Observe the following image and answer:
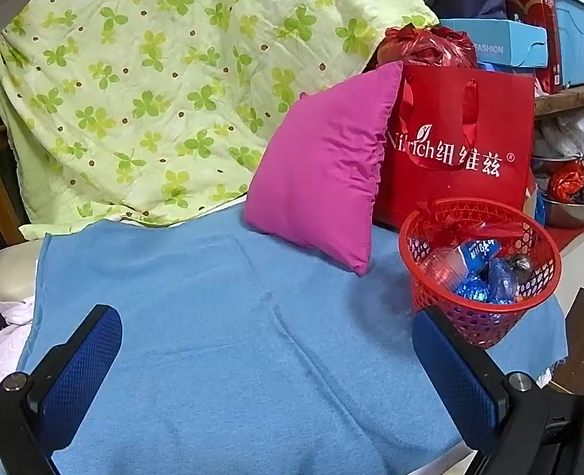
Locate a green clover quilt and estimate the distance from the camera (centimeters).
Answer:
(176,49), 101.8 centimeters

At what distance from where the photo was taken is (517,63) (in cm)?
60.7

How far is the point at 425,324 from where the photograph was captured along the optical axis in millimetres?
108

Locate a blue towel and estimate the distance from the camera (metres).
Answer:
(220,347), 0.519 metres

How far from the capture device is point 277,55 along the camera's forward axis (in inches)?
35.37

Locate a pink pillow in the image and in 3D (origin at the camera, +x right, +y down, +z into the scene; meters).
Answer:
[327, 167], at (0.066, -0.128, 0.621)

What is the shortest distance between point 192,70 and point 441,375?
1.218 meters

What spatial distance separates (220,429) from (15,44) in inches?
52.72

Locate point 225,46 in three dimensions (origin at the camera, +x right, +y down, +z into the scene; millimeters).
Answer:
(-219, -648, 1027)

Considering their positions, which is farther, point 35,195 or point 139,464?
point 35,195

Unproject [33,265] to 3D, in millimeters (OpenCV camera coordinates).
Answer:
(-709, 93, 757)

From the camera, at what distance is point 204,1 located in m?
0.982

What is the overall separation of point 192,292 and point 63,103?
84.6 centimetres

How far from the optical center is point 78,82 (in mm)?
920

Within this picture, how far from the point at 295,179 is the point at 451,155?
0.304 meters

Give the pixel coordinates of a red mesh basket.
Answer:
[482,271]

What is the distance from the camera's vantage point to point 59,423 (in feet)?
0.210

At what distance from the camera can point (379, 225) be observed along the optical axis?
74.8cm

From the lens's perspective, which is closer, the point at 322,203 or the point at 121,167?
the point at 322,203

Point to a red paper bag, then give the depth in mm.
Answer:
(462, 144), 524 mm

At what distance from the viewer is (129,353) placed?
1.723 ft

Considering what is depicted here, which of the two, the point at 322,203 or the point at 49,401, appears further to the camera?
the point at 322,203
